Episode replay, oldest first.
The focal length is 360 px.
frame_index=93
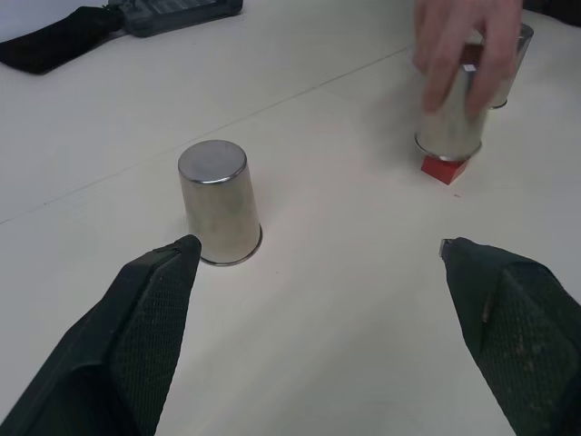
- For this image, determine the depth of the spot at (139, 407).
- About 6 centimeters.
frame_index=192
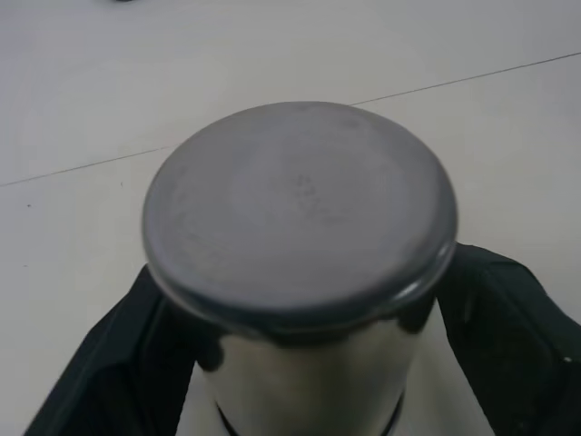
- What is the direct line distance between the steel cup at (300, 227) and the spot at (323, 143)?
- About 2 centimeters.
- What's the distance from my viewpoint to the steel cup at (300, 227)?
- About 6 centimeters.
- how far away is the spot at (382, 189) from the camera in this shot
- About 6 centimeters.
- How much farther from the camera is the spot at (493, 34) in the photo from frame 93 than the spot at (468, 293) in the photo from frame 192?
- 17 centimeters.
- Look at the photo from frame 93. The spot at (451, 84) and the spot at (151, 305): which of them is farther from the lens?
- The spot at (451, 84).
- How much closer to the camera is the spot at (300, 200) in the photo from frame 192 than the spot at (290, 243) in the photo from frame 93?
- 22 centimeters.
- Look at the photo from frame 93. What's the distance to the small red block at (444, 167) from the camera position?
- About 32 centimeters.
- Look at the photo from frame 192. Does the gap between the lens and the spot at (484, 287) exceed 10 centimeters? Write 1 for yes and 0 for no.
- 0
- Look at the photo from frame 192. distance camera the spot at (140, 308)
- About 6 centimeters.
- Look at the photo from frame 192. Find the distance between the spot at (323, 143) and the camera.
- About 7 centimeters.
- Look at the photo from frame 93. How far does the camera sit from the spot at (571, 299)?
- About 6 centimeters.
